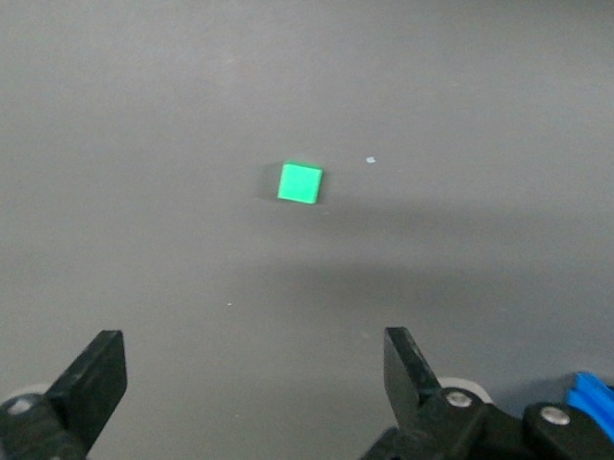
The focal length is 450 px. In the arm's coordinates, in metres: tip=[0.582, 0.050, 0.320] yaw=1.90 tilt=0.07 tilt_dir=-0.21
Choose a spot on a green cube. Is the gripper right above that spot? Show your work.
Green cube: at (299, 185)
Where the gripper would land: (286, 202)
Offset right in the picture ~ 0.015 m
Offset up in the picture ~ 0.021 m
Picture right, in the arm's axes = (cos(yaw), sin(yaw)) = (cos(1.90), sin(1.90)) = (-0.323, 0.946)
Picture up, in the arm's axes = (-sin(yaw), cos(yaw)) = (-0.946, -0.323)
Move = offset right * picture right + offset up * picture up = 0.015 * (-0.323, 0.946) + 0.021 * (-0.946, -0.323) = (-0.025, 0.007) m
New position = tip + move = (0.582, 0.050) + (-0.025, 0.007) = (0.557, 0.057) m
Length of the move = sqrt((-0.025)**2 + 0.007**2) = 0.026 m
Lined up (within 0.02 m)? 0.026 >= 0.02, so no
